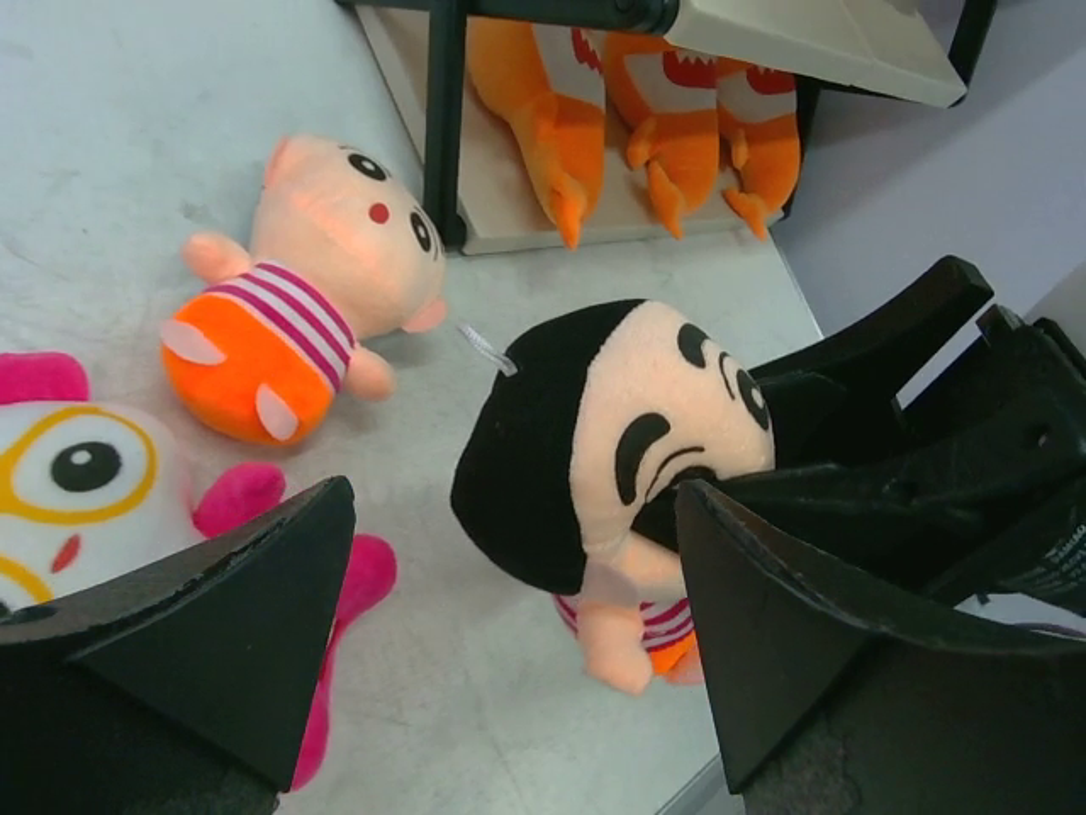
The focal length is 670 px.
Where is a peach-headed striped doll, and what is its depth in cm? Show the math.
Location: (341, 267)
Opposite edges: (197, 416), (406, 191)
Apparent size = √((406 − 197)² + (416 − 191)²) = 307 px
Real size ≈ 15.9 cm
Distance from the camera = focal length × real size ÷ apparent size = 670 × 15.9 ÷ 307 = 34.7 cm
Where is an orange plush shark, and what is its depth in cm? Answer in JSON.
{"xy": [755, 97], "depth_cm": 67.1}
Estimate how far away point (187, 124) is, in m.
0.399
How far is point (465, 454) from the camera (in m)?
0.218
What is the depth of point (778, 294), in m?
0.739
